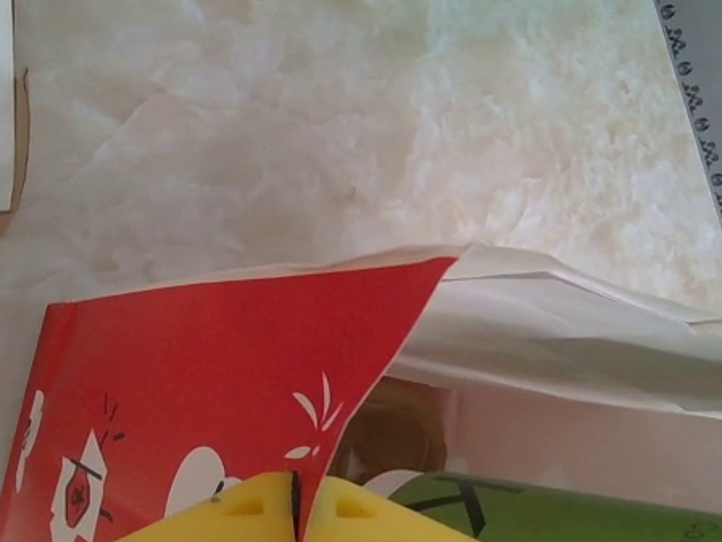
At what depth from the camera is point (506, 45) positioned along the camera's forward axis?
18.96 inches

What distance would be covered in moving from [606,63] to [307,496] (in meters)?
0.550

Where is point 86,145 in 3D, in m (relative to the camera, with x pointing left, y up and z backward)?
(0.137, 0.063, -0.305)

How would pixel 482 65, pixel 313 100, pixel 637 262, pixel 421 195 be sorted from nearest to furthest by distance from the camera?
pixel 313 100
pixel 421 195
pixel 482 65
pixel 637 262

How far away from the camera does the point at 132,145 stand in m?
0.319

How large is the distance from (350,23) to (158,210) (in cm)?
17.8

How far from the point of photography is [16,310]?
0.282 m

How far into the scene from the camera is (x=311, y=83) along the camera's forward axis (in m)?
0.383

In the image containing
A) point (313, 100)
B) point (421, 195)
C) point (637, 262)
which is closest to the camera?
point (313, 100)

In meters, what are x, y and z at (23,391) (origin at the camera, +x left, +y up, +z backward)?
(0.158, -0.056, -0.281)

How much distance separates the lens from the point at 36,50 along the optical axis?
295mm

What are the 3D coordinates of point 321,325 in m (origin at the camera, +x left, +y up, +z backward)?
(0.007, -0.009, -0.103)

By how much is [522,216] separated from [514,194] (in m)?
0.018

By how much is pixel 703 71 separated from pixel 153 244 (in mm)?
593

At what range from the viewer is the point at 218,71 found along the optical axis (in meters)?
0.349

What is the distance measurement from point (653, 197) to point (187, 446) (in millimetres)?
535

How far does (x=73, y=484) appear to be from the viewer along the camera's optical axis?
184 mm

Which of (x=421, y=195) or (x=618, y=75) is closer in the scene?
(x=421, y=195)

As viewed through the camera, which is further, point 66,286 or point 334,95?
point 334,95

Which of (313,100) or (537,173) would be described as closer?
(313,100)

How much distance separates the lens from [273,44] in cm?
37.1

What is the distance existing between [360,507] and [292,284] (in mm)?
45

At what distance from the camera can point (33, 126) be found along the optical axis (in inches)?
11.50
